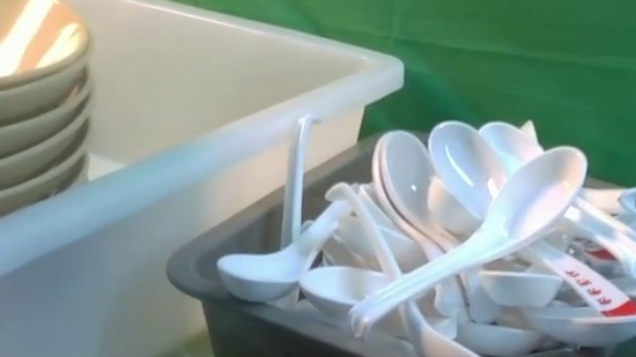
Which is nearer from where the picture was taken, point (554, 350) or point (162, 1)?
point (554, 350)

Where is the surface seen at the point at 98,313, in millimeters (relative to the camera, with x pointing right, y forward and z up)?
(-117, 563, -73)

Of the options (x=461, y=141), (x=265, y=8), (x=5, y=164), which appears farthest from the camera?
(x=265, y=8)

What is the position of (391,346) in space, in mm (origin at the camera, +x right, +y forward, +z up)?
(36, 516, -83)

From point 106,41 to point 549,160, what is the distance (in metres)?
0.46

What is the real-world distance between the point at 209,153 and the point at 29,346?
0.14m

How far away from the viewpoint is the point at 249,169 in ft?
2.05

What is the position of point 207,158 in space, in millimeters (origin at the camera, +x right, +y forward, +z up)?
(-61, 583, 11)

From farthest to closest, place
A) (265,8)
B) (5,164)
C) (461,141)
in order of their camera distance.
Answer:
(265,8)
(461,141)
(5,164)

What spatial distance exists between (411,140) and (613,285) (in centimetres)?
15.0

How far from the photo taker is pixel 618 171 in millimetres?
701

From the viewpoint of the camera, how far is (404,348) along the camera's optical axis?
519 millimetres

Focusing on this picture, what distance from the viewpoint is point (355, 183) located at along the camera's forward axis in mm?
684

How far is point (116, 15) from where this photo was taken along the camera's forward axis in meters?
0.89

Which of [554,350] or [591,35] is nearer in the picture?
[554,350]

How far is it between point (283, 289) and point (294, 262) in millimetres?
28

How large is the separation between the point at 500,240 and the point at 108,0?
1.542 ft

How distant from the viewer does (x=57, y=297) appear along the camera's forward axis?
1.722 feet

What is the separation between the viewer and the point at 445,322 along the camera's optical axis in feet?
1.77

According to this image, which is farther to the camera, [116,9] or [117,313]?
[116,9]

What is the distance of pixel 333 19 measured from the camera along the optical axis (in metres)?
0.79

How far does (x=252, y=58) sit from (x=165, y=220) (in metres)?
0.27

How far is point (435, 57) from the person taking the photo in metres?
0.75
